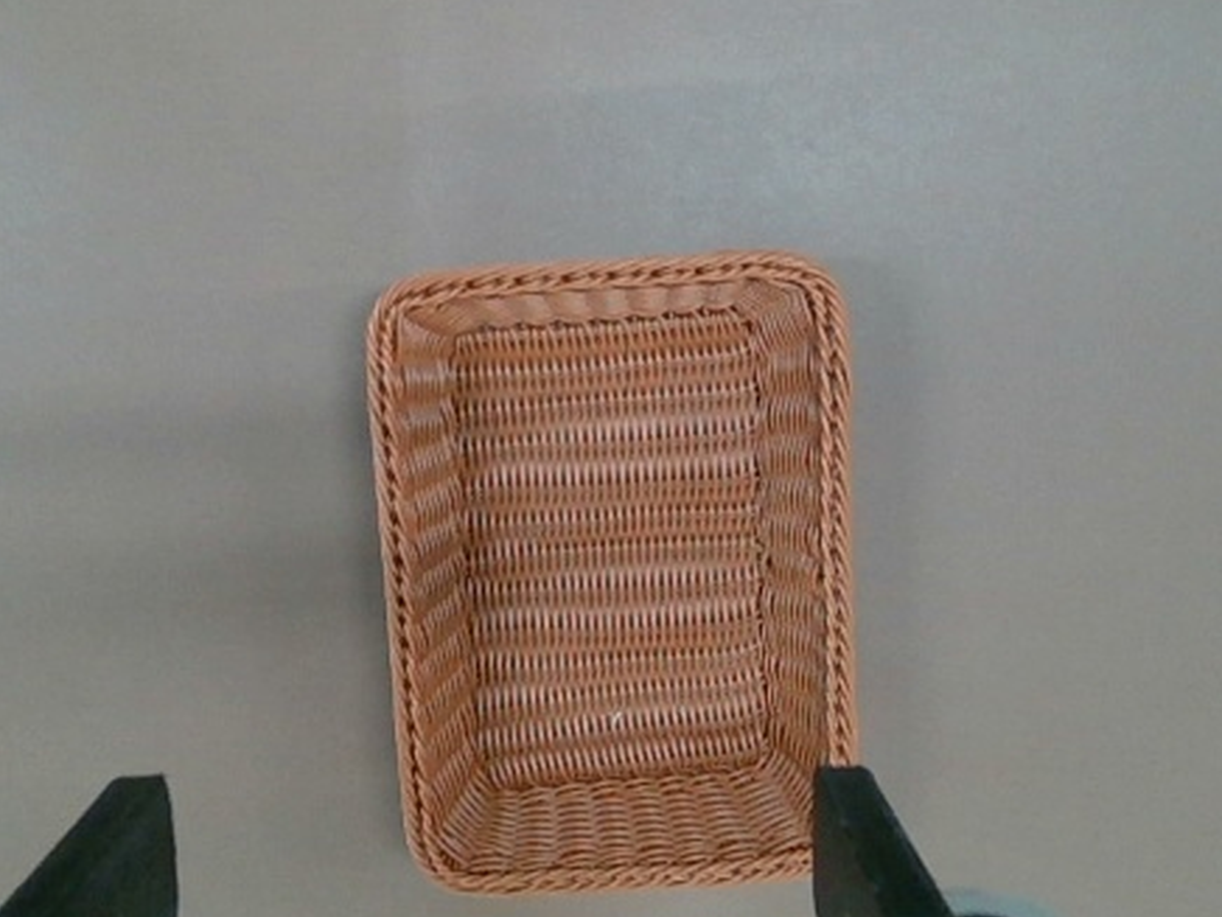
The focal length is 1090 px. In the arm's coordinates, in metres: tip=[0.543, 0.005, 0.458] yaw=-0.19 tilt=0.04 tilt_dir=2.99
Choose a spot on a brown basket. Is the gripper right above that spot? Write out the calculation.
Brown basket: pixel (612, 438)
Spot straight below the gripper: (576, 406)
Error right in the image: about 0.021 m
Error up in the image: about -0.018 m
Image right, in the arm's axes = (cos(yaw), sin(yaw)) = (cos(-0.19), sin(-0.19)) = (0.982, -0.189)
Image up, in the arm's axes = (-sin(yaw), cos(yaw)) = (0.189, 0.982)
Move = error right * image right + error up * image up = 0.021 * (0.982, -0.189) + (-0.018) * (0.189, 0.982) = (0.017, -0.022) m
New position = tip + move = (0.543, 0.005) + (0.017, -0.022) = (0.560, -0.017) m
Distance to move = sqrt(0.017^2 + (-0.022)^2) = 0.028 m
Lined up (within 0.02 m)? 0.028 >= 0.02, so no
